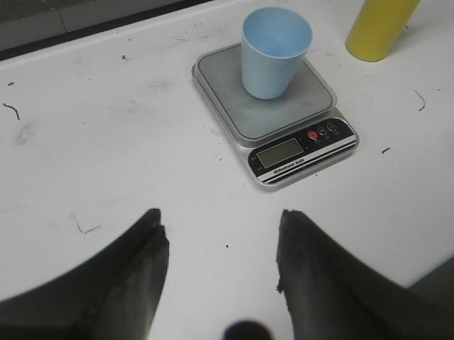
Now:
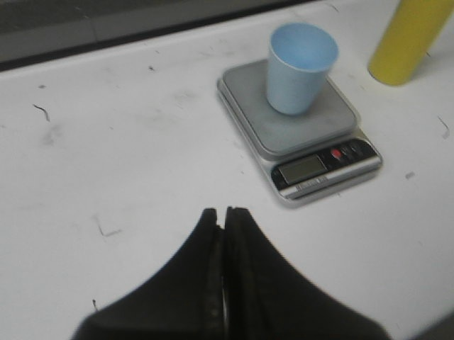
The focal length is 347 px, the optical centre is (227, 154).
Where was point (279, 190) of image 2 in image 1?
[256, 175]
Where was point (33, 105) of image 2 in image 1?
[3, 104]
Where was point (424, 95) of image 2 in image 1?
[402, 70]
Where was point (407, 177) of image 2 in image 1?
[383, 153]
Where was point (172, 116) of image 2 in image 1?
[148, 106]
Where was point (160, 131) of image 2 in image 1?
[136, 122]
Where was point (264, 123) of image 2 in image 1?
[239, 109]
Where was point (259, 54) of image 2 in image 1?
[236, 37]
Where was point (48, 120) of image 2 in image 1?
[19, 118]
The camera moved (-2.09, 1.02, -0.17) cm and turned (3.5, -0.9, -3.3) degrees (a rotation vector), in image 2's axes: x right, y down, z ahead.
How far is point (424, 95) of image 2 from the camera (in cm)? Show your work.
In image 1: (402, 70)
Lens distortion: small
With the camera's turn undone = (402, 70) rotated by (-3.5, 0.9, 3.3) degrees = (411, 102)
Shift in x = 411 - 424 = -13 px
Pixels from centre = 411 - 227 = 184 px
Depth = (focal length · move right - pixels from centre · move ahead) / shift = (347 · (-2.09) - 184 · (-0.17)) / (-13) = (-725.23 - (-31.28)) / (-13) = -693.95 / (-13) = 53.4 cm
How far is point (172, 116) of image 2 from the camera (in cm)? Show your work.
In image 1: (148, 106)
Lens distortion: small
With the camera's turn undone = (148, 106) rotated by (-3.5, 0.9, 3.3) degrees = (156, 123)
Shift in x = 156 - 172 = -16 px
Pixels from centre = 156 - 227 = -71 px
Depth = (focal length · move right - pixels from centre · move ahead) / shift = (347 · (-2.09) - (-71) · (-0.17)) / (-16) = (-725.23 - 12.07) / (-16) = -737.3 / (-16) = 46.1 cm
